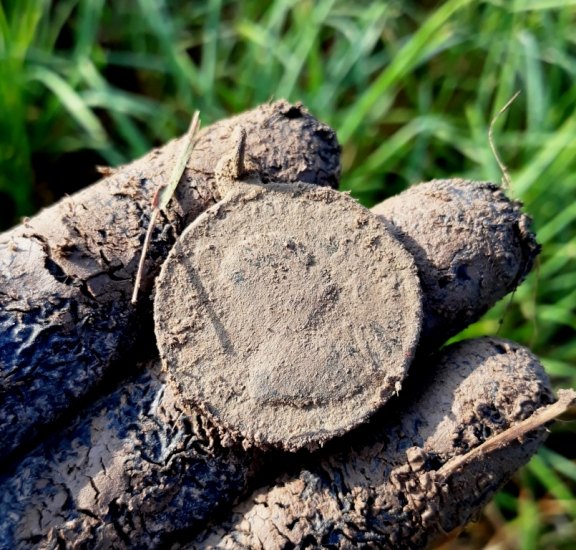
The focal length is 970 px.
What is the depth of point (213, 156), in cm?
12.0
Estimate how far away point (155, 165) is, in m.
0.121
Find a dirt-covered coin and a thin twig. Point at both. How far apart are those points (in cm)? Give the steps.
Dirt-covered coin: pixel (288, 314), depth ~ 11.2 cm
Thin twig: pixel (167, 195), depth ~ 11.7 cm
Gap across the image ~ 2.0 cm
Depth gap = 11.7 - 11.2 = 0.5 cm
Total distance = sqrt(gap across the image**2 + depth gap**2) = sqrt(2.0**2 + 0.5**2) = 2.1 cm
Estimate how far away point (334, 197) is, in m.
0.116
